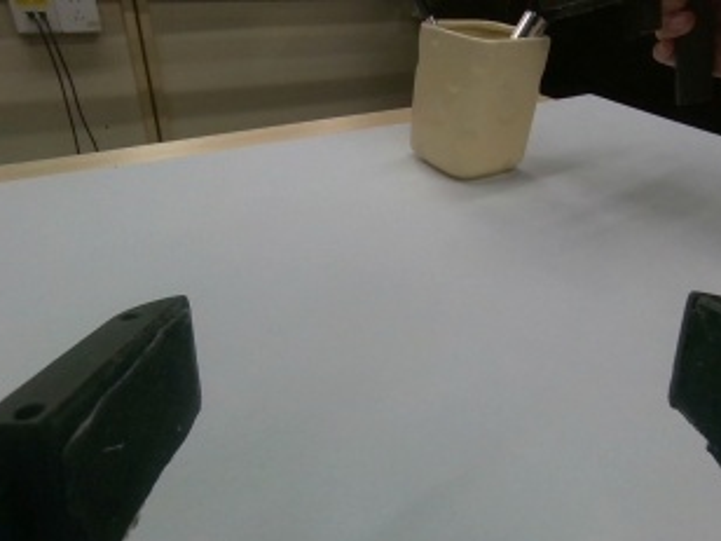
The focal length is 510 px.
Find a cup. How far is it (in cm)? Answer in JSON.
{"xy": [478, 73], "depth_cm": 36.5}
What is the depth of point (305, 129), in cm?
55.9
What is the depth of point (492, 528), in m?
0.18
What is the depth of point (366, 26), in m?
1.66
